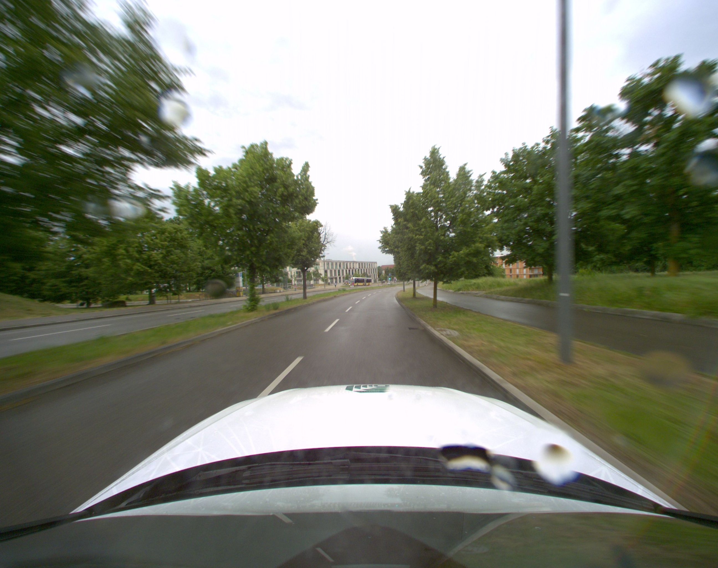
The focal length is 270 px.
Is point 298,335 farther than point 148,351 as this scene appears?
Yes

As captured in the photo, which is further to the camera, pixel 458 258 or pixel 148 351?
pixel 458 258

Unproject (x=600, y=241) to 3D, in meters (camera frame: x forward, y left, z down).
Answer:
(13.65, -12.04, -2.04)

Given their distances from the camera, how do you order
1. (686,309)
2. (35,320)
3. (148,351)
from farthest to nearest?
(35,320) → (686,309) → (148,351)

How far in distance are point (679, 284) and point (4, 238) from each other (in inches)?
596

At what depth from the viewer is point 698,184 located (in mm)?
8723

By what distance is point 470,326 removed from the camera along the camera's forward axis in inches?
325

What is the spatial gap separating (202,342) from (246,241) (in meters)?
6.90

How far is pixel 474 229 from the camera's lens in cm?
1088

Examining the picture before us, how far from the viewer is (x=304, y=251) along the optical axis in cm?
2145

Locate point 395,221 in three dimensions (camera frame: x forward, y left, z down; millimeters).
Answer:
(12809, -1516, -2860)

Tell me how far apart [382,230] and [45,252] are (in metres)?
19.7

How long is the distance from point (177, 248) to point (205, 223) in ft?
51.3

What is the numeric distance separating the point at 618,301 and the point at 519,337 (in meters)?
6.04

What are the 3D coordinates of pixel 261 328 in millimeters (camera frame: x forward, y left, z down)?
(9481, 3615, 1598)

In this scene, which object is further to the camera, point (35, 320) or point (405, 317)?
point (35, 320)

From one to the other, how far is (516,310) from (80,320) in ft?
66.6

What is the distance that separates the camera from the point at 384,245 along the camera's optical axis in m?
22.6

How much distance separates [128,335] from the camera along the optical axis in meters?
8.03

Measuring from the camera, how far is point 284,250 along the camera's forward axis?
13647mm

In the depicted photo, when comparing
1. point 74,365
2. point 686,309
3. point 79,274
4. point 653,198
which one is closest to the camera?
point 74,365

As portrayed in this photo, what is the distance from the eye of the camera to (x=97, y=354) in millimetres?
5427

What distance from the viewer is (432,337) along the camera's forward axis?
7.44m
